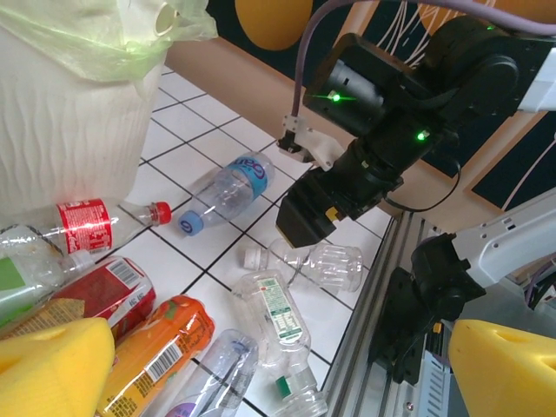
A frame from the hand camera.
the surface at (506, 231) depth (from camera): 39.4 cm
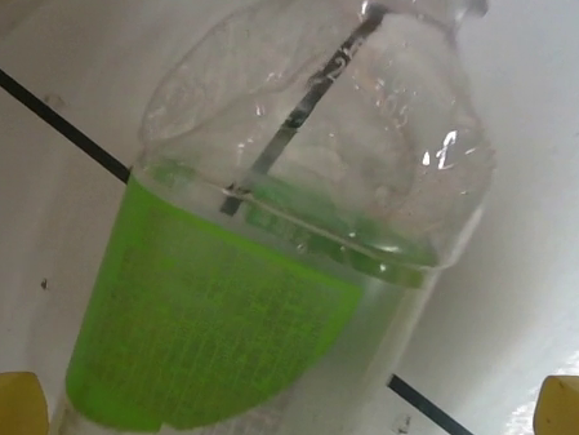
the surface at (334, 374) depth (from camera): 7.7 cm
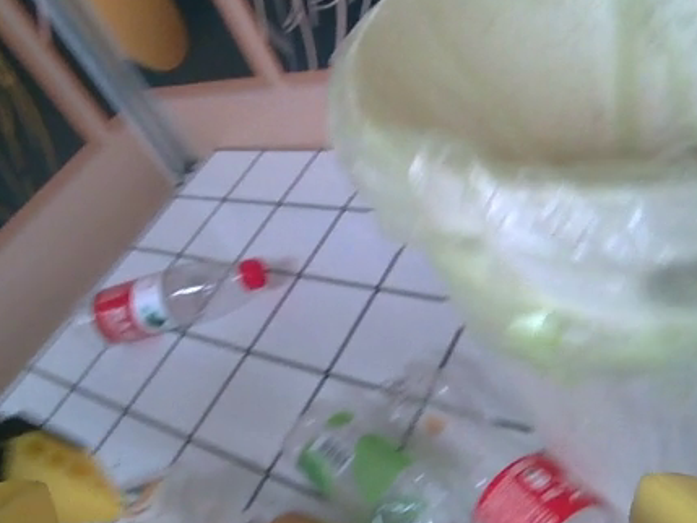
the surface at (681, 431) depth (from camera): 26.0 cm
